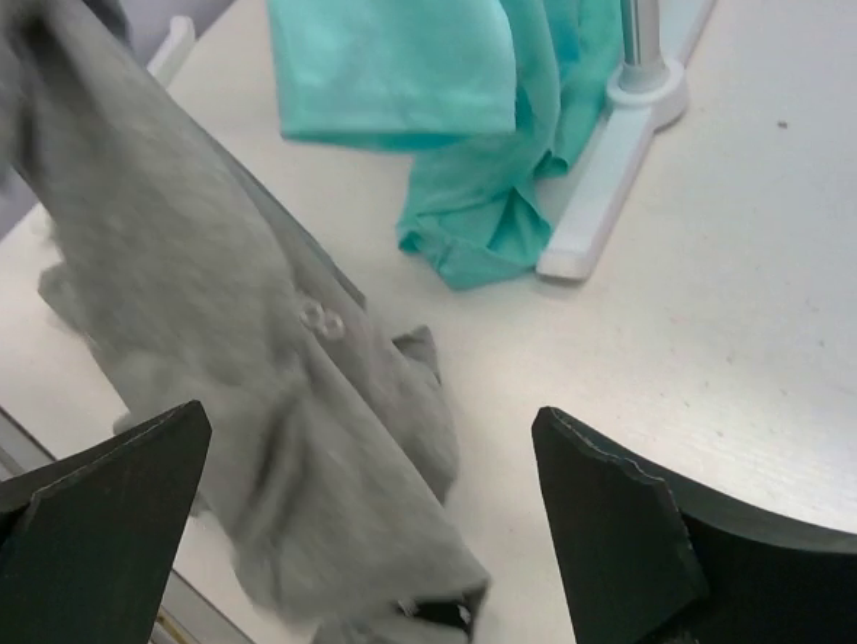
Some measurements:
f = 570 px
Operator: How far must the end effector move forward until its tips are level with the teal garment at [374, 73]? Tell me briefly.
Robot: Still 5.3 in.
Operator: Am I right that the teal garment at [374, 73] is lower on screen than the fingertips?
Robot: No.
